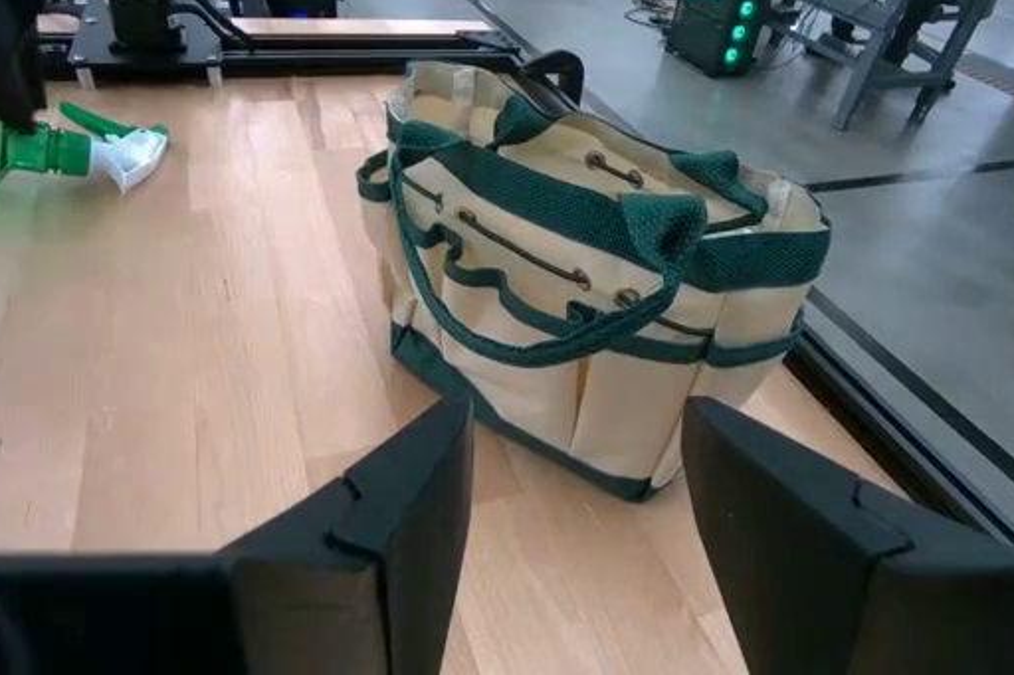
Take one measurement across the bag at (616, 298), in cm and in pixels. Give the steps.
Actual size ≈ 19.2 cm
Edges: (358, 190), (774, 365)
Size in the image = √((774 - 358)² + (365 - 190)²) = 451 px
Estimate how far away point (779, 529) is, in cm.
7.4
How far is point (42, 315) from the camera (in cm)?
35.7
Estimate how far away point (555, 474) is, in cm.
32.1
